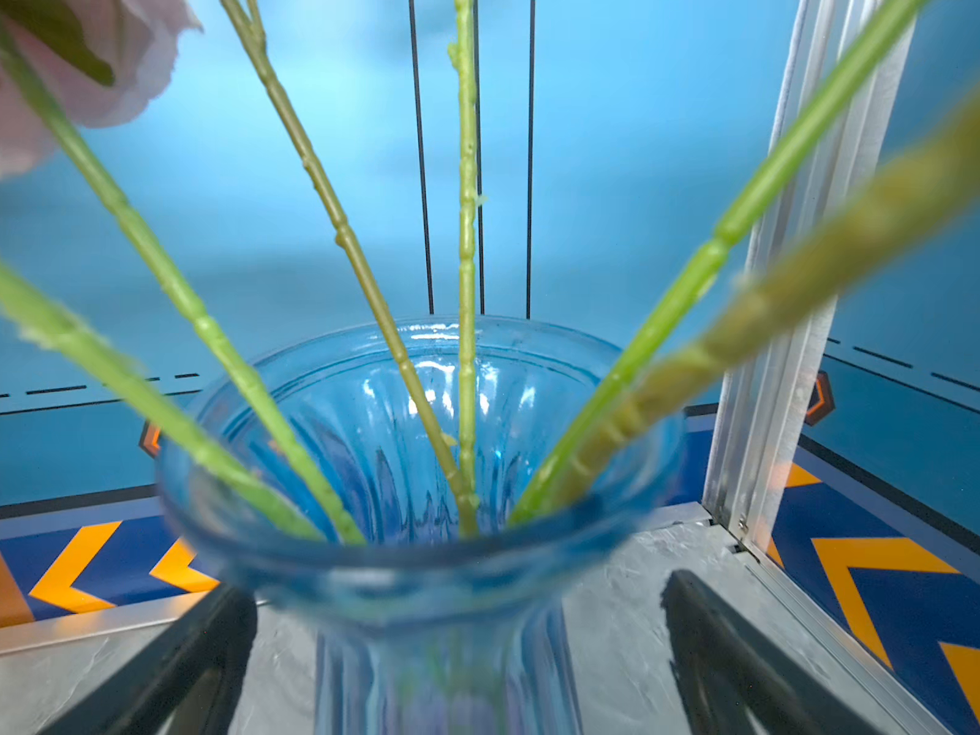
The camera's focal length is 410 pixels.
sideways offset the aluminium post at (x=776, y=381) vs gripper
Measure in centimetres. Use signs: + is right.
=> 25.9
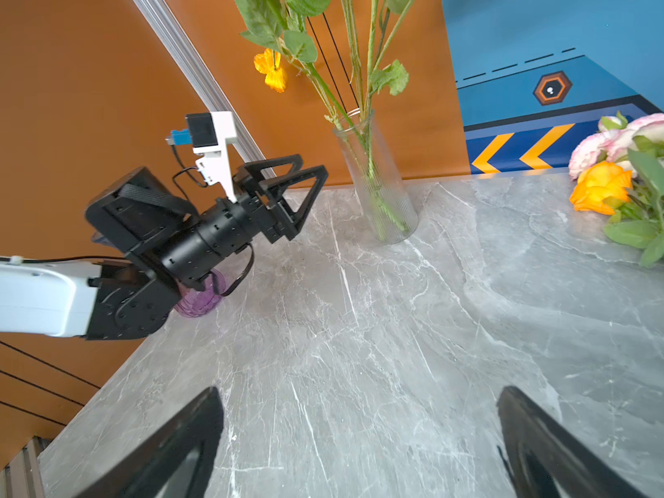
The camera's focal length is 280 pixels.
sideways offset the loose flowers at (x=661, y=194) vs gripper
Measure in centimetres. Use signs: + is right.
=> 29.3
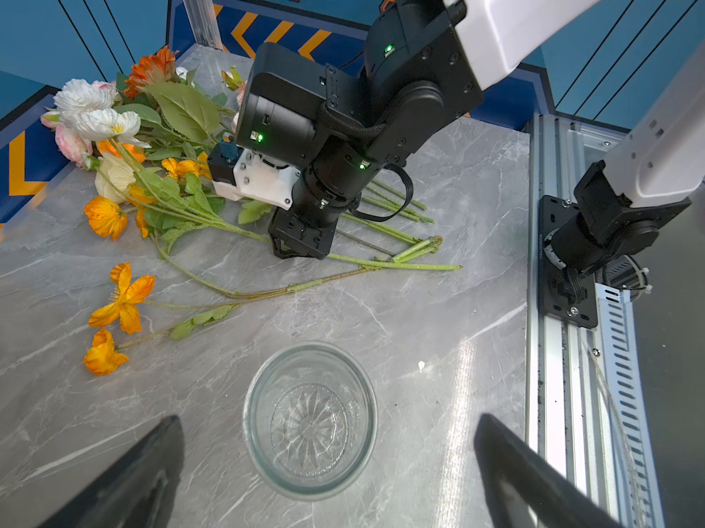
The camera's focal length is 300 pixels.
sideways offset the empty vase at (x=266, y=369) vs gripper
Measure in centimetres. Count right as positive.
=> -3.3
